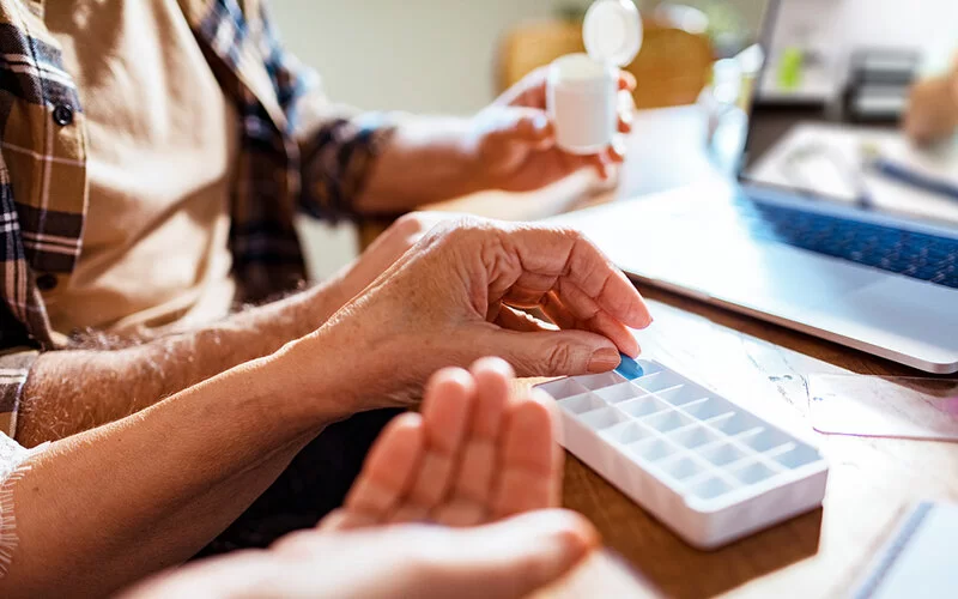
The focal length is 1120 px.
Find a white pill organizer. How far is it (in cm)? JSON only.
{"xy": [689, 452], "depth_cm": 45.6}
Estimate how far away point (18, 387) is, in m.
0.623
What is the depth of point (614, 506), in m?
0.459
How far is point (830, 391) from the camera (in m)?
0.539
